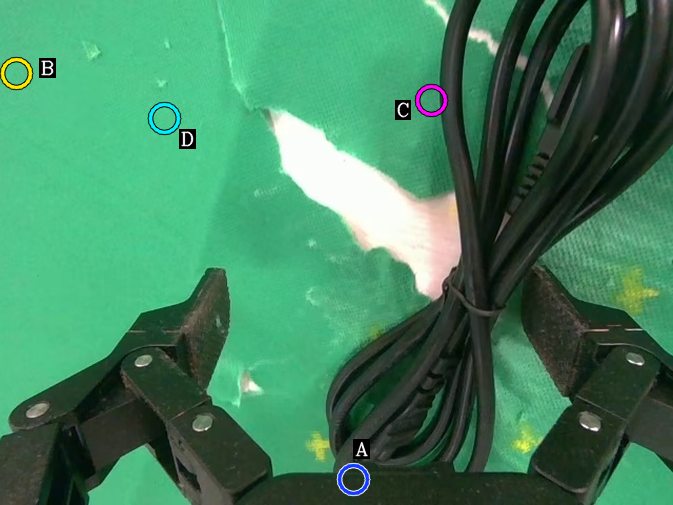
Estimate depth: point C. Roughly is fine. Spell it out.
one hundred forty-seven millimetres
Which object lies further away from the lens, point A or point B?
point B
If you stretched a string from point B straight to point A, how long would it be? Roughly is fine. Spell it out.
two hundred twenty-two millimetres
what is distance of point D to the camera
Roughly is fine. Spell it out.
one hundred eighty-four millimetres
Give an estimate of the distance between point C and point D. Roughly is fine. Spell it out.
one hundred six millimetres
